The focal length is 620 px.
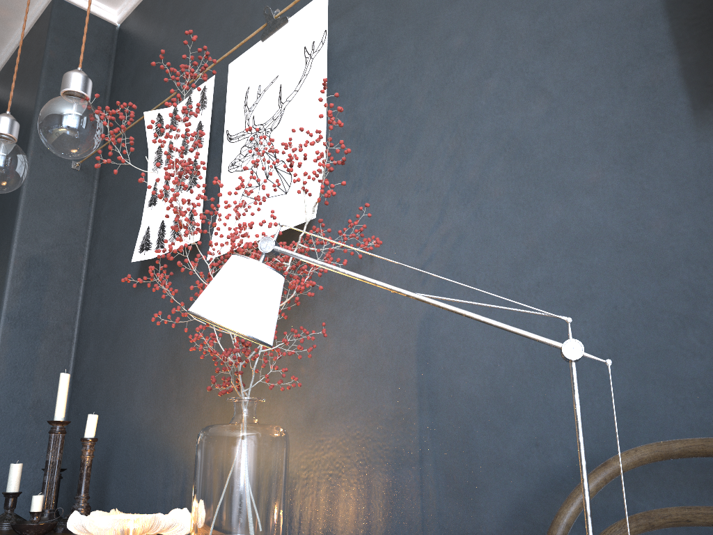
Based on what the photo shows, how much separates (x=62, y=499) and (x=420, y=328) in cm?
183

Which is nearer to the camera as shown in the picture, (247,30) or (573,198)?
(573,198)

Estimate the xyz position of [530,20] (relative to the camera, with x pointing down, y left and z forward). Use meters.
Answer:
(-0.51, -0.34, 1.22)

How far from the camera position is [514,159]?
46.5 inches

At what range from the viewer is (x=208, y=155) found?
6.83 feet

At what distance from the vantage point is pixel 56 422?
167cm

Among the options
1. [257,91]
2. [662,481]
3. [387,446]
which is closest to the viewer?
[662,481]

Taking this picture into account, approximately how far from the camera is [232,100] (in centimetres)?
184

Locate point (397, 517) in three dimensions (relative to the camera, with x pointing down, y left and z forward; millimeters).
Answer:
(469, -81, 1207)

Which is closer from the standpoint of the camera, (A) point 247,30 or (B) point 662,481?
(B) point 662,481

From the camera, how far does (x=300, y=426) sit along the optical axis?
4.81 ft

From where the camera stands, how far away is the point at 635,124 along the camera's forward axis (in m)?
1.02

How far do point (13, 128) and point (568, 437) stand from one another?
1249 mm

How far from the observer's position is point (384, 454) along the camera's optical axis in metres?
1.26

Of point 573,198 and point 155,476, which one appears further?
point 155,476

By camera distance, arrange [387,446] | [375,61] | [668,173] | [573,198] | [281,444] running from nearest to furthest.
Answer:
1. [668,173]
2. [573,198]
3. [281,444]
4. [387,446]
5. [375,61]

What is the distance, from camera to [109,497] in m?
2.08

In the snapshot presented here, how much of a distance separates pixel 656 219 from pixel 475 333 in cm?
37

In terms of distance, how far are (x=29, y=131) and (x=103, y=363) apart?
1100 mm

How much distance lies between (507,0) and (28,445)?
2.28 metres

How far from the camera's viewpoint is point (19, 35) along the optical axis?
3141 millimetres

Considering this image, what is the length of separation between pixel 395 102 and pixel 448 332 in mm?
586

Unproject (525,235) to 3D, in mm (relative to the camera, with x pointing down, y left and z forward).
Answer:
(-76, -309, 1131)
